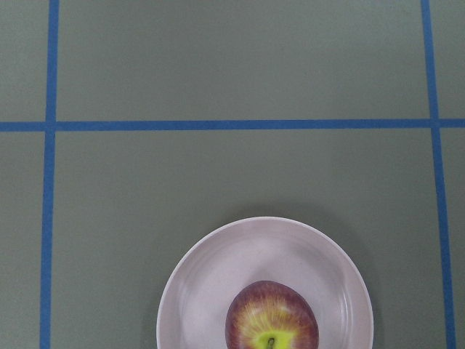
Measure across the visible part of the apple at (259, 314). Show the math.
True size ≈ 7.1 cm
Opposite edges: (227, 314), (313, 314)
Size in pixels = 313 - 227 = 86 px
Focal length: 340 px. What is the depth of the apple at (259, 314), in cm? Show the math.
Distance = focal length * true size / size in pixels = 340 * 7.1 / 86 = 28.1 cm
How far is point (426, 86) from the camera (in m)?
0.366
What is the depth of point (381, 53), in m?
0.366
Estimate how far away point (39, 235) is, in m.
0.331
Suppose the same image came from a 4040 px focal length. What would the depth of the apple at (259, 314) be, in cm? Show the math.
Distance = focal length * true size / size in pixels = 4040 * 7.1 / 86 = 333.5 cm
